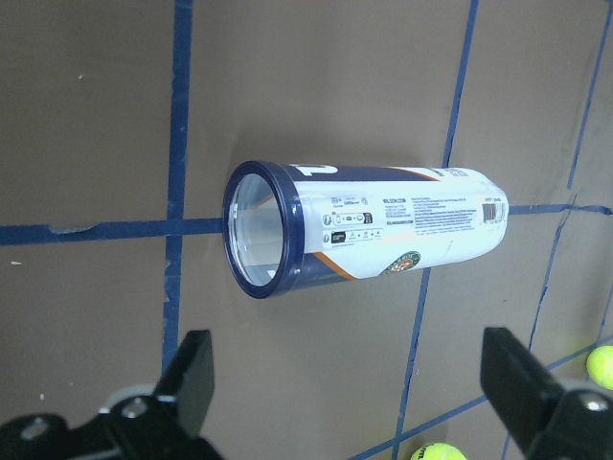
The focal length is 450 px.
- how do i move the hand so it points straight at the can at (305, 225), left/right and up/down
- left 1.8 cm / up 2.5 cm
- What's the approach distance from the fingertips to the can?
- around 7.8 cm
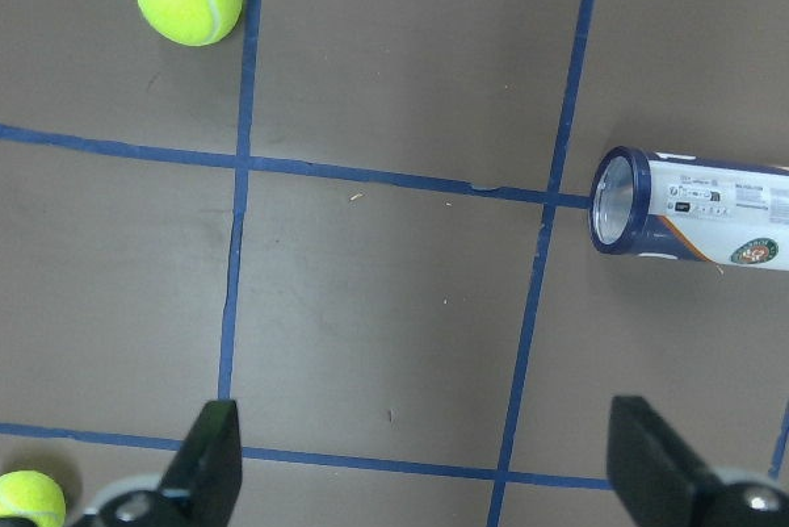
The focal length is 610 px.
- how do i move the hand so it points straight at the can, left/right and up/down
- right 16.9 cm / up 2.4 cm
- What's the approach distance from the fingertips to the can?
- around 26.3 cm
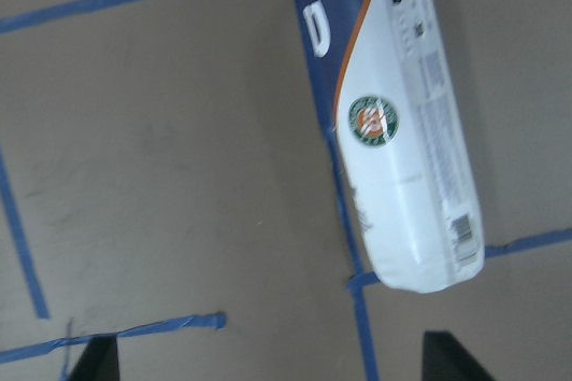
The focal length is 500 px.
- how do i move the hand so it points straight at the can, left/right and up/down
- right 7.7 cm / up 8.4 cm
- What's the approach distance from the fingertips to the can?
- around 14.2 cm
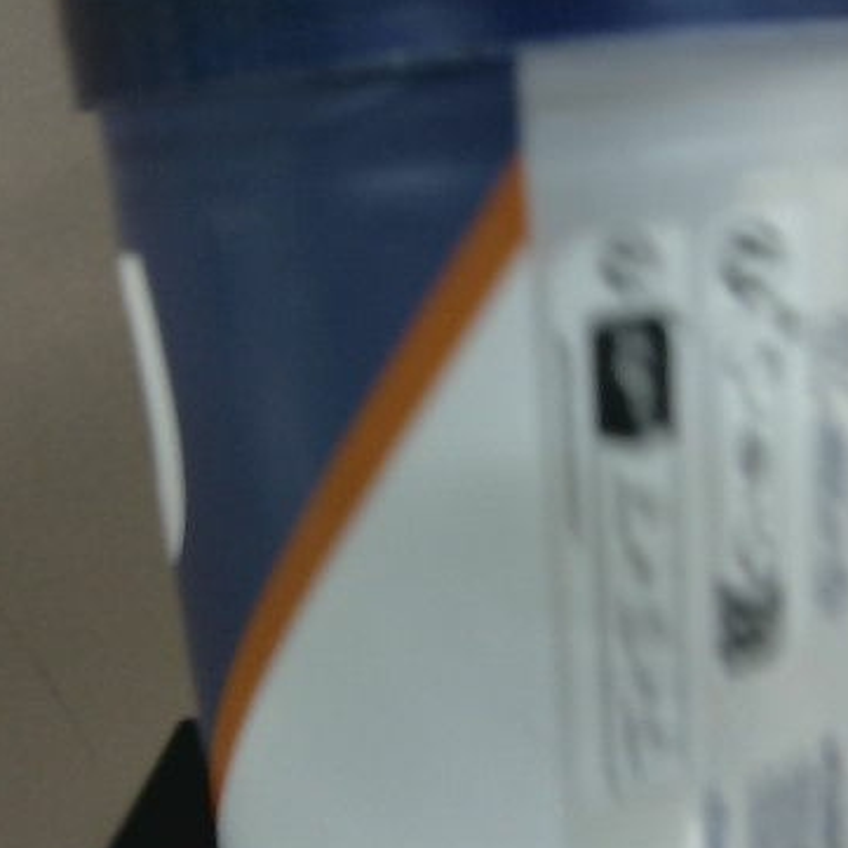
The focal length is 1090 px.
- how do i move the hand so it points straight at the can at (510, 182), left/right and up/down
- left 0.8 cm / up 7.9 cm
